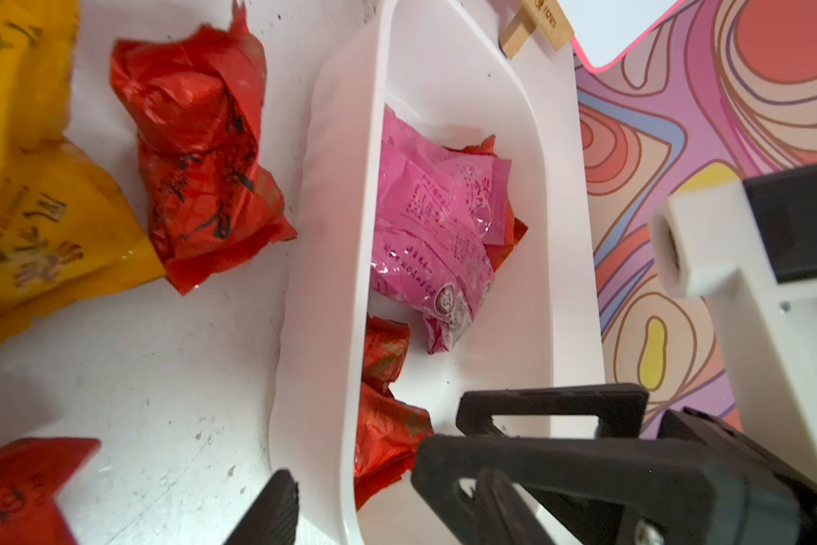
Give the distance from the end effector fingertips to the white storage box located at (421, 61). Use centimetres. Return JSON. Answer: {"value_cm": 21.7}
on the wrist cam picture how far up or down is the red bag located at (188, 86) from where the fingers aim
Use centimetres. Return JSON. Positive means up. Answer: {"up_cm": 7.8}
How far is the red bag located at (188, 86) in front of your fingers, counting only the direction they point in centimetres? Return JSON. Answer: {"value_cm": 6.6}
